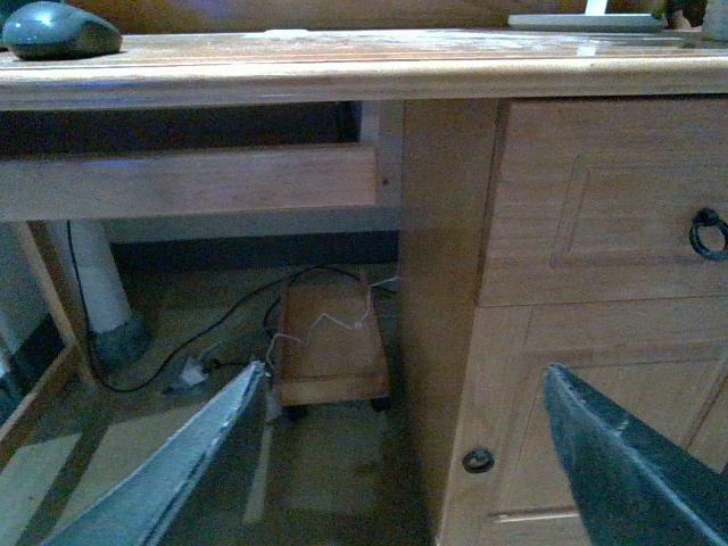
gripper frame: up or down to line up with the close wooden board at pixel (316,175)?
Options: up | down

down

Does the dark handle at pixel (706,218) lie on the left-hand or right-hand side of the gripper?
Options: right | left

right

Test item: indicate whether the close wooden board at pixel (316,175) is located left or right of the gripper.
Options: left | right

left

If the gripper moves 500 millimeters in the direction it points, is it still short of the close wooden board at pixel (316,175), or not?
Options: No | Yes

No

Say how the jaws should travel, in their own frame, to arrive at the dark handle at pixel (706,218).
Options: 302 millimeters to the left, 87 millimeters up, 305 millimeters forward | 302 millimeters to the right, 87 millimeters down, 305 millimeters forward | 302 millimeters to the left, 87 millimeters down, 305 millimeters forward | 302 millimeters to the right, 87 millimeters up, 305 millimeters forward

302 millimeters to the right, 87 millimeters down, 305 millimeters forward

